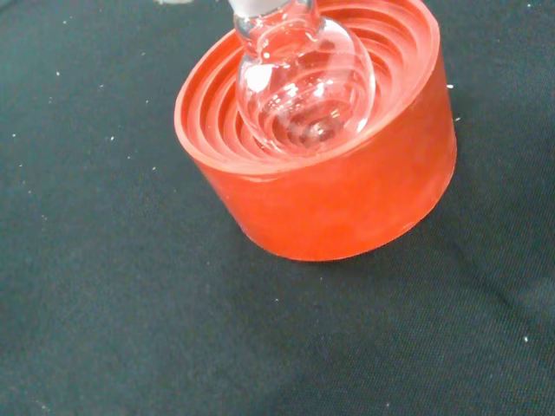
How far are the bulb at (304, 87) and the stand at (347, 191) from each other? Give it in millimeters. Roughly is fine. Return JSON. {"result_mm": 39}
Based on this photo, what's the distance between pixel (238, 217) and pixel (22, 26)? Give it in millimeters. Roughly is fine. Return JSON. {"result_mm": 310}
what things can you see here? glass flask, red ring holder, dark fabric surface
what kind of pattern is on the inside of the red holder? it has stepped rings that go round in circles, one inside another.
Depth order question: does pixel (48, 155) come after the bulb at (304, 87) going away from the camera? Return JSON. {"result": true}
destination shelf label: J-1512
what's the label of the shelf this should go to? it should go to the shelf labelled J-1512.
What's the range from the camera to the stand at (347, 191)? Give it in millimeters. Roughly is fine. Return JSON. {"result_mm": 159}
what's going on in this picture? a clear round-bottom glass flask is sitting in a round red holder on a dark cloth-like surface with a few pale specks on it.
